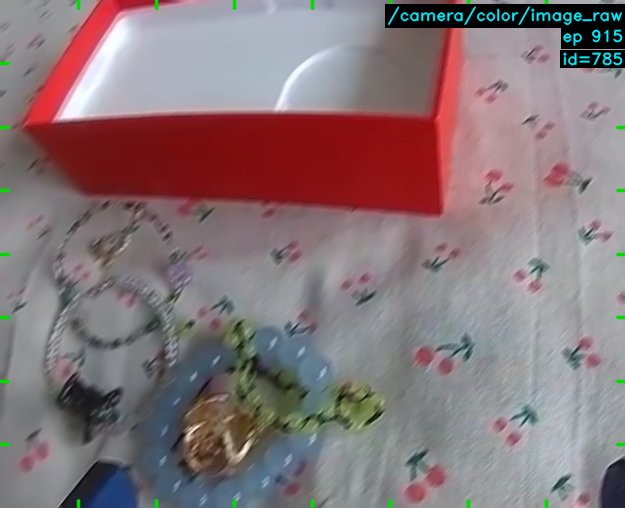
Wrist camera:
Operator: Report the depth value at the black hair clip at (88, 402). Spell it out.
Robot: Eight inches.
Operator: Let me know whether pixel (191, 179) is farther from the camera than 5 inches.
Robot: Yes.
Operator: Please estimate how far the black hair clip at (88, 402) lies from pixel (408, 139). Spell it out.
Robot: Six inches.
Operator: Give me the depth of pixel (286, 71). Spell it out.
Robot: Nine inches.
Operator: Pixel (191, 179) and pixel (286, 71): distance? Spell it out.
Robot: Two inches.
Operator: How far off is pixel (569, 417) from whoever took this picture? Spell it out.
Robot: Six inches.
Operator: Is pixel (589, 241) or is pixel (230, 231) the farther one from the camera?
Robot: Pixel (230, 231).
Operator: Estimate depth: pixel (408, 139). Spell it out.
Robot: Seven inches.
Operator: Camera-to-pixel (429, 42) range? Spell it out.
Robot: Eight inches.
